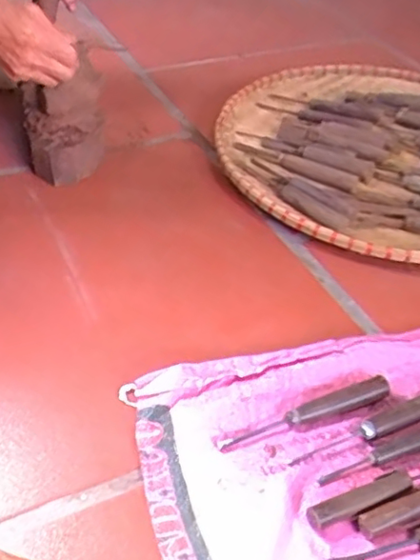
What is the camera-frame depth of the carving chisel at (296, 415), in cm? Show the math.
Edge pixels: (218, 446), (390, 385)
Real size across the view: about 17.0 cm
Size in the image = sqrt((390 - 218)^2 + (446 - 385)^2) = 182 px
Focal length: about 630 px
Distance from the camera = focal length * real size / size in the image = 630 * 17.0 / 182 = 58.8 cm
